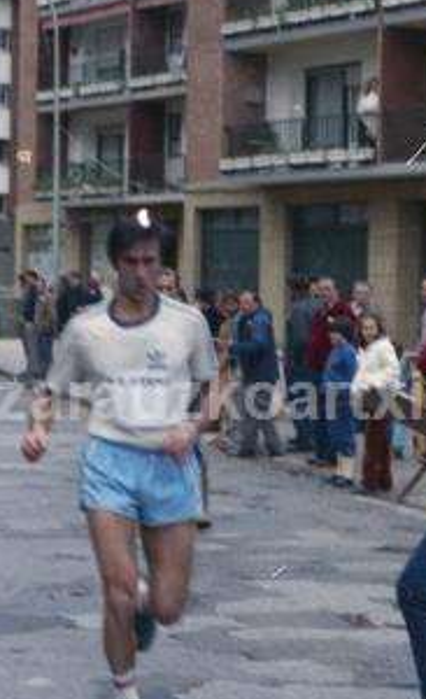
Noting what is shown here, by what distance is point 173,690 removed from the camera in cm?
864

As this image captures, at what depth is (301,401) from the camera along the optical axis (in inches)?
855

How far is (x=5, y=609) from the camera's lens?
35.5 ft

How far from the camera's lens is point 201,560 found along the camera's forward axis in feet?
42.9

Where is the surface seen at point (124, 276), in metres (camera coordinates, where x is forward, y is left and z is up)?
(7.67, 0.32, 0.27)

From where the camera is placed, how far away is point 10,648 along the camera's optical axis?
9582 millimetres

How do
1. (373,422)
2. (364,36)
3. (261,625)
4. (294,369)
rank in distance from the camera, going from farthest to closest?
(364,36), (294,369), (373,422), (261,625)

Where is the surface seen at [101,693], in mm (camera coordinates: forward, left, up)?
(8551, 452, -1390)

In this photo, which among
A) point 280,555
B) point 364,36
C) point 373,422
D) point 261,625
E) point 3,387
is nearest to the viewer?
point 261,625

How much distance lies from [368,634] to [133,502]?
2997 millimetres

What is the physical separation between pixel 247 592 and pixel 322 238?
3260cm

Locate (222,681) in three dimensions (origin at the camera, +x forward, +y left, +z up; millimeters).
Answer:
(8872, -39, -1394)

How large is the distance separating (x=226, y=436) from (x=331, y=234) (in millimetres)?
21476

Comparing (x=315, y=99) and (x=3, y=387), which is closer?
(x=3, y=387)

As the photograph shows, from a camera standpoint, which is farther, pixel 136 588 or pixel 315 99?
pixel 315 99

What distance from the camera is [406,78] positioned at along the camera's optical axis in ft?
133

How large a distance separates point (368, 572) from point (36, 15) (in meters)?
47.3

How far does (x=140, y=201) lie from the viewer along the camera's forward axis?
51.6 meters

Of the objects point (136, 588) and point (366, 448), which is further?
point (366, 448)

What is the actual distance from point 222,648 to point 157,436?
7.95 feet

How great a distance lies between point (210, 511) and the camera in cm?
1613

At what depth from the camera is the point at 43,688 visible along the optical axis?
8.60 m

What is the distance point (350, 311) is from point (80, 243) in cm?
3632
